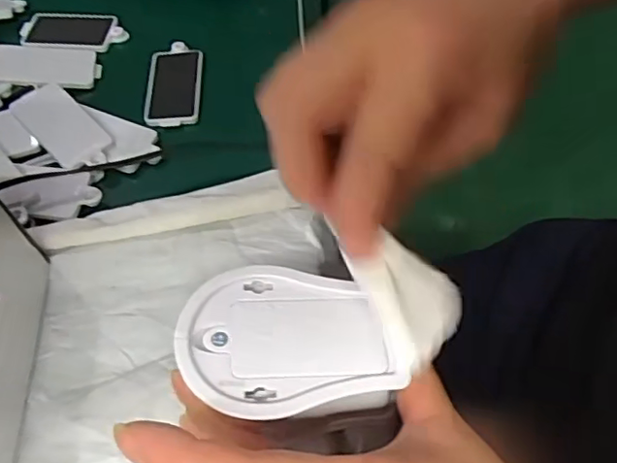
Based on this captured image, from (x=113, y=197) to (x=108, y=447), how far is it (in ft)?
0.46

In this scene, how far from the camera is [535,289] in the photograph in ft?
1.35

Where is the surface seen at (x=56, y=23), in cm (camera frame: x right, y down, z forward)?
(-17.3, -14.2, 40.5)

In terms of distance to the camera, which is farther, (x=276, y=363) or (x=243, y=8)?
(x=243, y=8)

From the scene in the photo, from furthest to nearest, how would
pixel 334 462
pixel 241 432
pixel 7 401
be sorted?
1. pixel 7 401
2. pixel 241 432
3. pixel 334 462

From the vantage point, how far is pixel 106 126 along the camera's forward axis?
348 mm

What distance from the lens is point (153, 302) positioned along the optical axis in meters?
0.30

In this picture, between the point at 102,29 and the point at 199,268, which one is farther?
the point at 102,29

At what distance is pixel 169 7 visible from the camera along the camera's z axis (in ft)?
1.35

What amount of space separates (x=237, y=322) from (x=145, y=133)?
0.540 ft

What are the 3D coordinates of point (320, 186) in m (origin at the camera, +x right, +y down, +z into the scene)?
(0.004, -0.016, 0.210)

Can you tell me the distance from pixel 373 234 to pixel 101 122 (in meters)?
0.21

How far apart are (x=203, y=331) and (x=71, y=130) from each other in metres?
0.18

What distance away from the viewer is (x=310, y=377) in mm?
225

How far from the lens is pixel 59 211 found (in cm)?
31.9

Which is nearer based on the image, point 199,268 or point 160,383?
point 160,383

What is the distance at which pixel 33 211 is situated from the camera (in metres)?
0.32

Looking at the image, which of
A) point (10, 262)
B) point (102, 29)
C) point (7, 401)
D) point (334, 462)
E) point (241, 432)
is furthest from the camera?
point (102, 29)

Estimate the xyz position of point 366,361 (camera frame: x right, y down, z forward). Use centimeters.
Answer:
(2.2, 5.0, 22.9)

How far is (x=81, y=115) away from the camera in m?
0.35

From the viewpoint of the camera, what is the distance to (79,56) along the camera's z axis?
38.5 centimetres

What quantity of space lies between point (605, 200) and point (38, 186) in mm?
1264

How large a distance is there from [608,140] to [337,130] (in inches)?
48.60
